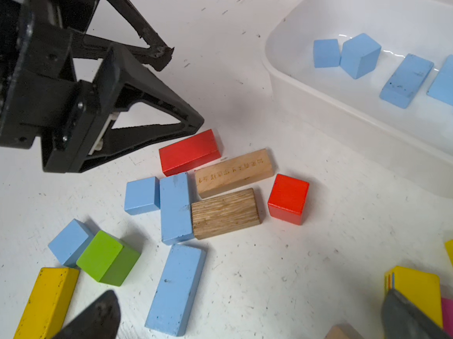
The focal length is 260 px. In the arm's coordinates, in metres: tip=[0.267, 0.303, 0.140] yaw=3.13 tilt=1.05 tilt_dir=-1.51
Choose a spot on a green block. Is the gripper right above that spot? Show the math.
Green block: pixel (109, 259)
Spot straight below the gripper: (270, 322)
Offset right in the picture ≈ -0.129 m
Offset up in the picture ≈ 0.040 m
Picture right, in the arm's axes = (cos(yaw), sin(yaw)) = (cos(3.13), sin(3.13)) = (-1.000, 0.012)
Picture up, in the arm's axes = (-sin(yaw), cos(yaw)) = (-0.012, -1.000)
Move = offset right * picture right + offset up * picture up = -0.129 * (-1.000, 0.012) + 0.040 * (-0.012, -1.000) = (0.129, -0.042) m
New position = tip + move = (0.267, 0.303) + (0.129, -0.042) = (0.396, 0.261) m
Distance to move = sqrt(0.129^2 + (-0.042)^2) = 0.136 m
Lined up (within 0.02 m)? 0.136 >= 0.02, so no
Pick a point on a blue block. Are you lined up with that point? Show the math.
Blue block: pixel (171, 307)
Spot straight below the gripper: (270, 322)
Offset right in the picture ≈ -0.076 m
Offset up in the picture ≈ 0.008 m
Picture right, in the arm's axes = (cos(yaw), sin(yaw)) = (cos(3.13), sin(3.13)) = (-1.000, 0.012)
Picture up, in the arm's axes = (-sin(yaw), cos(yaw)) = (-0.012, -1.000)
Move = offset right * picture right + offset up * picture up = -0.076 * (-1.000, 0.012) + 0.008 * (-0.012, -1.000) = (0.076, -0.009) m
New position = tip + move = (0.267, 0.303) + (0.076, -0.009) = (0.343, 0.294) m
Distance to move = sqrt(0.076^2 + (-0.009)^2) = 0.077 m
Lined up (within 0.02 m)? 0.077 >= 0.02, so no
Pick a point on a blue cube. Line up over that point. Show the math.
Blue cube: pixel (360, 50)
Spot straight below the gripper: (270, 322)
Offset right in the picture ≈ 0.108 m
Offset up in the picture ≈ 0.241 m
Picture right, in the arm's axes = (cos(yaw), sin(yaw)) = (cos(3.13), sin(3.13)) = (-1.000, 0.012)
Picture up, in the arm's axes = (-sin(yaw), cos(yaw)) = (-0.012, -1.000)
Move = offset right * picture right + offset up * picture up = 0.108 * (-1.000, 0.012) + 0.241 * (-0.012, -1.000) = (-0.111, -0.240) m
New position = tip + move = (0.267, 0.303) + (-0.111, -0.240) = (0.156, 0.063) m
Distance to move = sqrt((-0.111)^2 + (-0.240)^2) = 0.264 m
Lined up before the move (within 0.02 m)? 0.264 >= 0.02, so no
